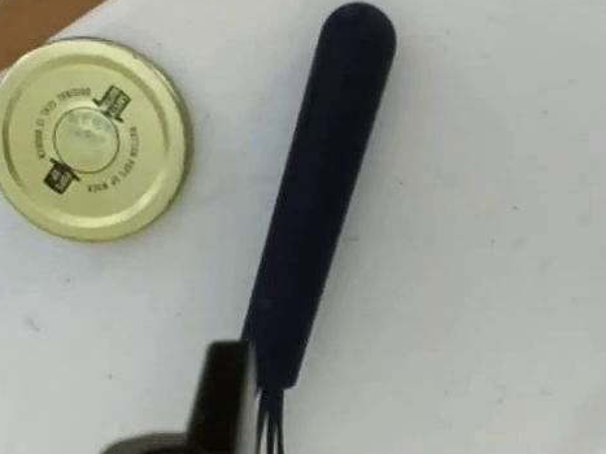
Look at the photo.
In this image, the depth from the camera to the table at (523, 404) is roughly 0.334 meters.
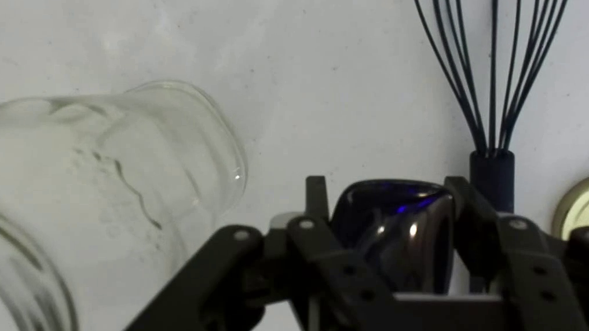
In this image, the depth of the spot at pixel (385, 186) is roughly 0.160 meters.
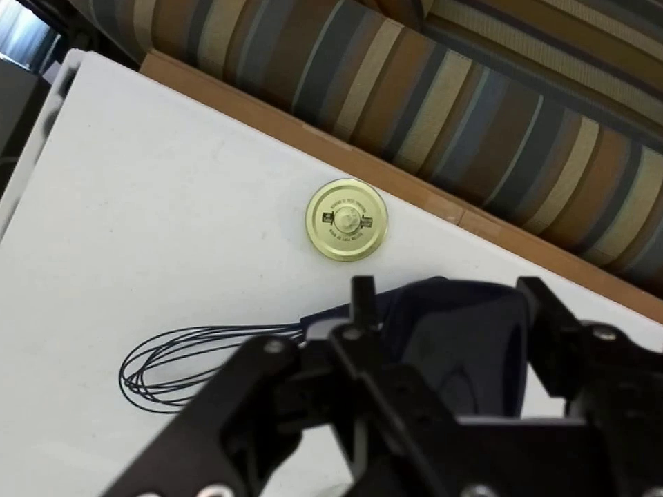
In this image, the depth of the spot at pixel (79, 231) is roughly 0.423 meters.
